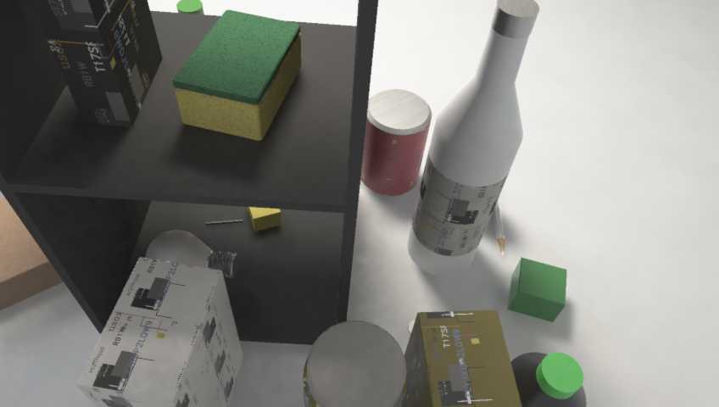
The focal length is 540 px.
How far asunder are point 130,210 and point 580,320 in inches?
18.98

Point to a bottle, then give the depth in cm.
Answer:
(472, 149), 44.3 cm

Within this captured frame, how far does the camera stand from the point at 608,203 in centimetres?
67.1

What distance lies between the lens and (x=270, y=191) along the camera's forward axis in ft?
1.190

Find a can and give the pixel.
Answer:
(394, 142)

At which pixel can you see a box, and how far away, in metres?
[166,342], 0.358 metres

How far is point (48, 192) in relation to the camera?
0.357 meters

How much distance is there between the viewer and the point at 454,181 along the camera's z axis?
474 millimetres

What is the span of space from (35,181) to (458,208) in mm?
336

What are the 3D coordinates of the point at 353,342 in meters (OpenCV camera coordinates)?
(-0.004, 0.096, 0.374)

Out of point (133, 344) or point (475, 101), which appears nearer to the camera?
point (133, 344)

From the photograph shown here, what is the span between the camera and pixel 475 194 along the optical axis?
0.481 meters

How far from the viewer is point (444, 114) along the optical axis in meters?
0.457

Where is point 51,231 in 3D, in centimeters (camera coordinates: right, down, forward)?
(-23.3, 2.1, 40.8)

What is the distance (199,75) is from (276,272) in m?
0.255

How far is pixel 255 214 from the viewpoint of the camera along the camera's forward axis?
586 mm

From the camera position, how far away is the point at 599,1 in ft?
3.219

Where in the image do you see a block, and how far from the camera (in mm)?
[537, 289], 541 mm

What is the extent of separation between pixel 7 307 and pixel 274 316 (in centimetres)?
26.3

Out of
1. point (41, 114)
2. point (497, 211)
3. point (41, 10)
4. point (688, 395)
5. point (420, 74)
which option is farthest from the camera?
point (420, 74)
